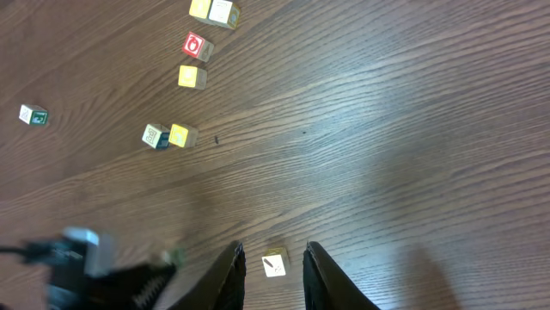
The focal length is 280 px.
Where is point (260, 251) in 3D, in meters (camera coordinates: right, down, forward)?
(-0.018, 0.153, 0.437)

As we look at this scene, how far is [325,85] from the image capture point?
385 millimetres

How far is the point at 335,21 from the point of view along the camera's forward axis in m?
0.374

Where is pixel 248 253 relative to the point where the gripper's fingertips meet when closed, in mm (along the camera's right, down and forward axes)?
(-38, 124, 349)

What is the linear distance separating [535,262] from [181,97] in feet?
1.725

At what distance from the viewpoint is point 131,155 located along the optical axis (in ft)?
1.635

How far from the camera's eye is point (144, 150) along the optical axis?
48.9 cm

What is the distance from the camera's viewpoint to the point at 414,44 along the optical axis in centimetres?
34.7

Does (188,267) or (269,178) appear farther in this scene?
(188,267)

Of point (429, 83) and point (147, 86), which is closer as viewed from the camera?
point (429, 83)

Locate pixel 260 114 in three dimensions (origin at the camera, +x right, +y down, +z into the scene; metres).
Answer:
(-0.017, -0.058, 0.418)

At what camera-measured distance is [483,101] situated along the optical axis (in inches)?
12.97

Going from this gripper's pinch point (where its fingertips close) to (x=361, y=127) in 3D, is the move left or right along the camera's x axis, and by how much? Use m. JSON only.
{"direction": "right", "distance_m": 0.120}

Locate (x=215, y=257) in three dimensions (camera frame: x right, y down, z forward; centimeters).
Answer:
(-9.5, 17.2, 46.3)

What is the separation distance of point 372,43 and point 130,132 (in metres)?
0.420

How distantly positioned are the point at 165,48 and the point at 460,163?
464mm

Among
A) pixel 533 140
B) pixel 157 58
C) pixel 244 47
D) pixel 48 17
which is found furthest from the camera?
pixel 48 17

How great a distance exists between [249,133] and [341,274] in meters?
0.365

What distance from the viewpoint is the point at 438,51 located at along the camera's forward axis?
339 mm

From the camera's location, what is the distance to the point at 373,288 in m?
0.388

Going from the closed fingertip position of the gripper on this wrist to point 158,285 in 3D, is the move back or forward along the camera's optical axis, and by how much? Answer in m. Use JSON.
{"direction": "forward", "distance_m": 0.205}

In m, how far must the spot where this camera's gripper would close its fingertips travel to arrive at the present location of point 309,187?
0.314

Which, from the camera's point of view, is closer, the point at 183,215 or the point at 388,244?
the point at 388,244

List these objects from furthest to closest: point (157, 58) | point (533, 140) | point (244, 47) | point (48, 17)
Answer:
1. point (48, 17)
2. point (157, 58)
3. point (244, 47)
4. point (533, 140)

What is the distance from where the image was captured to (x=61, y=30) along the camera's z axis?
1.726 feet

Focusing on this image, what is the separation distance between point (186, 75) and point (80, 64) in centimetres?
25.9

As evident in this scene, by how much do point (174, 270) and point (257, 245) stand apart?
0.480 ft
